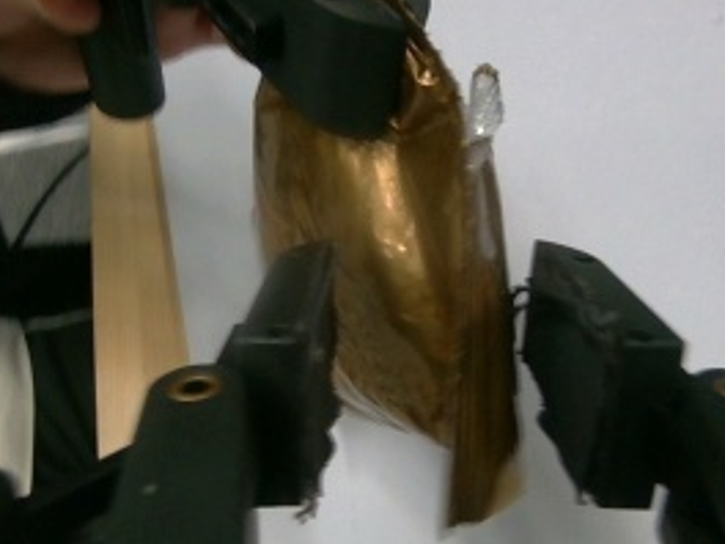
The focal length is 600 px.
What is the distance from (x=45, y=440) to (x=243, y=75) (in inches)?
10.55

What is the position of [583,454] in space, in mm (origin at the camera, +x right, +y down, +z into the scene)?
(29, 24, 79)

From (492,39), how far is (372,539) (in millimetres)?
349

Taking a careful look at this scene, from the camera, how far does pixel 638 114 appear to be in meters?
0.387

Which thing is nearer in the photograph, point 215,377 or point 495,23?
point 215,377

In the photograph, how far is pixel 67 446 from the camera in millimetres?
339

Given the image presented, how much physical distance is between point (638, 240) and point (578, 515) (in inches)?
6.20

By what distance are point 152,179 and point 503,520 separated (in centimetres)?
29.7

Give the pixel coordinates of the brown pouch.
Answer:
(396, 276)

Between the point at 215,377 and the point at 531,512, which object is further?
the point at 531,512

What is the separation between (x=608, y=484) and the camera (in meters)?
0.077

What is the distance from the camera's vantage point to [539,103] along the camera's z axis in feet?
1.301

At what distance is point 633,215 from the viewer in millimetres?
343

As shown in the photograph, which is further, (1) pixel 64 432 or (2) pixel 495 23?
(2) pixel 495 23

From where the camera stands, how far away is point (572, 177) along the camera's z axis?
36.1cm

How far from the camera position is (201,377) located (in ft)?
0.233

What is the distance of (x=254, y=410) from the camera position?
7.3 cm

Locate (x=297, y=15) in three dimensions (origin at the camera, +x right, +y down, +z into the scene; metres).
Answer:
(-0.010, -0.041, 0.096)
